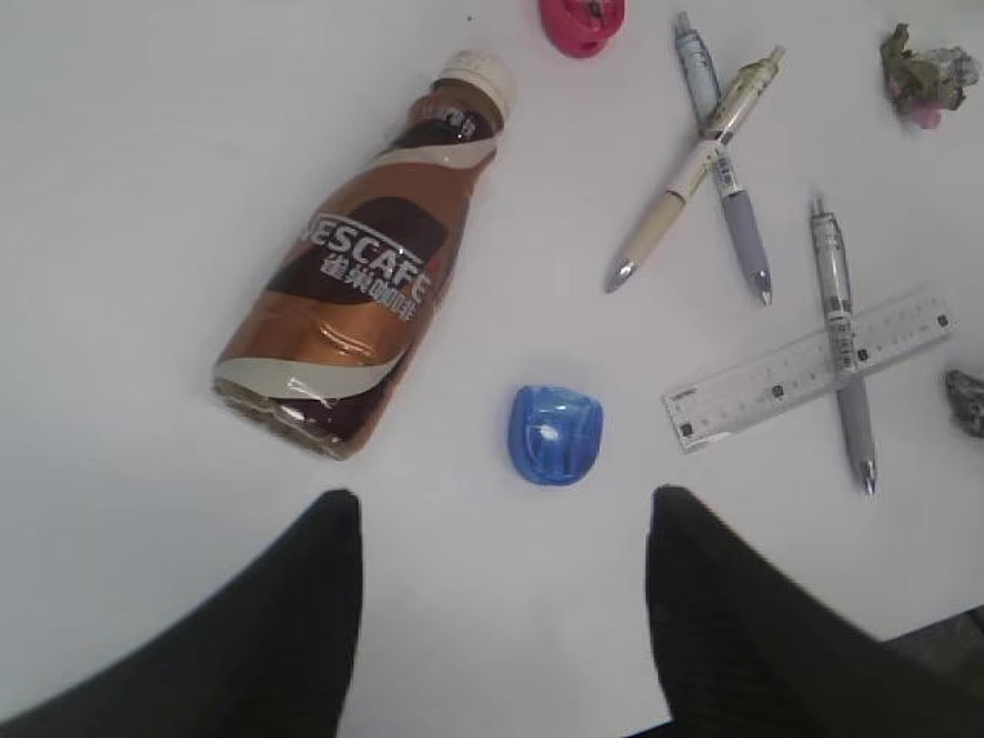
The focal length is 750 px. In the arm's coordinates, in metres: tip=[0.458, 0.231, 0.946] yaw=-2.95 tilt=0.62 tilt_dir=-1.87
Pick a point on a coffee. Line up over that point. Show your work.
Coffee: at (369, 292)
Where the gripper would land: (346, 499)
Gap right in the image ≈ -0.003 m
Gap up in the image ≈ 0.069 m
Image right, in the arm's axes = (cos(yaw), sin(yaw)) = (cos(-2.95), sin(-2.95)) = (-0.982, -0.190)
Image up, in the arm's axes = (-sin(yaw), cos(yaw)) = (0.190, -0.982)
Move = gap right * image right + gap up * image up = -0.003 * (-0.982, -0.190) + 0.069 * (0.190, -0.982) = (0.016, -0.067) m
Goal = tip + move = (0.458, 0.231) + (0.016, -0.067) = (0.474, 0.164) m
Length of the move = sqrt(0.016^2 + (-0.067)^2) = 0.069 m
Lined up already (within 0.02 m)? 0.069 >= 0.02, so no
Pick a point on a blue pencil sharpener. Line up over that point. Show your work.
Blue pencil sharpener: at (557, 435)
Where the gripper would land: (346, 499)
Gap right in the image ≈ 0.080 m
Gap up in the image ≈ 0.025 m
Image right, in the arm's axes = (cos(yaw), sin(yaw)) = (cos(-2.95), sin(-2.95)) = (-0.982, -0.190)
Image up, in the arm's axes = (-sin(yaw), cos(yaw)) = (0.190, -0.982)
Move = gap right * image right + gap up * image up = 0.080 * (-0.982, -0.190) + 0.025 * (0.190, -0.982) = (-0.074, -0.040) m
Goal = tip + move = (0.458, 0.231) + (-0.074, -0.040) = (0.384, 0.191) m
Length of the move = sqrt((-0.074)^2 + (-0.040)^2) = 0.084 m
Lined up already (within 0.02 m)? 0.084 >= 0.02, so no
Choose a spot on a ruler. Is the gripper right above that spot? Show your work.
Ruler: at (771, 377)
Where the gripper would land: (346, 499)
Gap right in the image ≈ 0.197 m
Gap up in the image ≈ 0.056 m
Image right, in the arm's axes = (cos(yaw), sin(yaw)) = (cos(-2.95), sin(-2.95)) = (-0.982, -0.190)
Image up, in the arm's axes = (-sin(yaw), cos(yaw)) = (0.190, -0.982)
Move = gap right * image right + gap up * image up = 0.197 * (-0.982, -0.190) + 0.056 * (0.190, -0.982) = (-0.183, -0.092) m
Goal = tip + move = (0.458, 0.231) + (-0.183, -0.092) = (0.275, 0.139) m
Length of the move = sqrt((-0.183)^2 + (-0.092)^2) = 0.205 m
Lined up (within 0.02 m)? 0.205 >= 0.02, so no
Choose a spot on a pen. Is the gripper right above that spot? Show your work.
Pen: at (838, 331)
Where the gripper would land: (346, 499)
Gap right in the image ≈ 0.234 m
Gap up in the image ≈ 0.080 m
Image right, in the arm's axes = (cos(yaw), sin(yaw)) = (cos(-2.95), sin(-2.95)) = (-0.982, -0.190)
Image up, in the arm's axes = (-sin(yaw), cos(yaw)) = (0.190, -0.982)
Move = gap right * image right + gap up * image up = 0.234 * (-0.982, -0.190) + 0.080 * (0.190, -0.982) = (-0.215, -0.123) m
Goal = tip + move = (0.458, 0.231) + (-0.215, -0.123) = (0.243, 0.108) m
Length of the move = sqrt((-0.215)^2 + (-0.123)^2) = 0.248 m
Lined up (within 0.02 m)? 0.248 >= 0.02, so no
